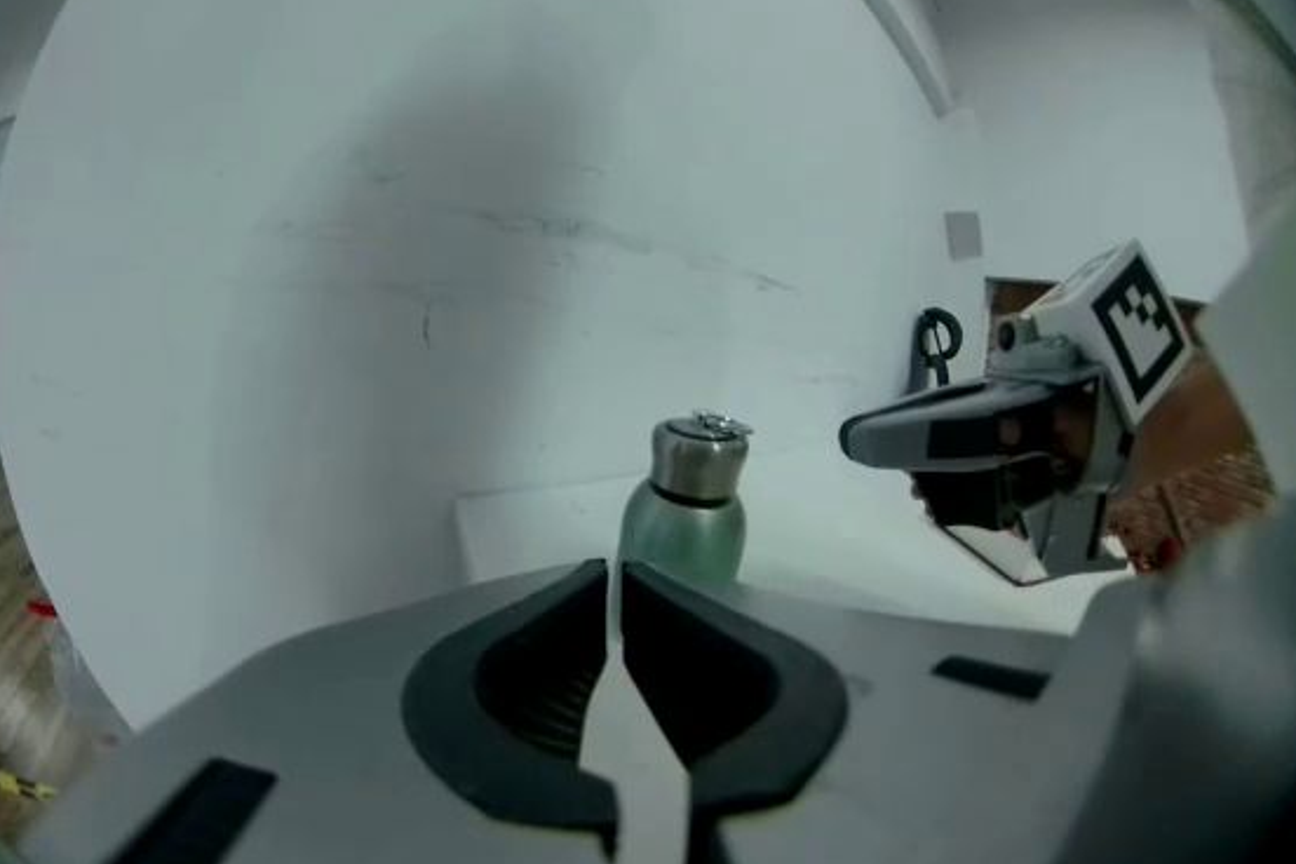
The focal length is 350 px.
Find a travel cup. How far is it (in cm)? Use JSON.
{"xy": [679, 543], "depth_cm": 17.2}
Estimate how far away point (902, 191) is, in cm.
79.8
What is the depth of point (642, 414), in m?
0.439
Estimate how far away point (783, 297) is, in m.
0.548
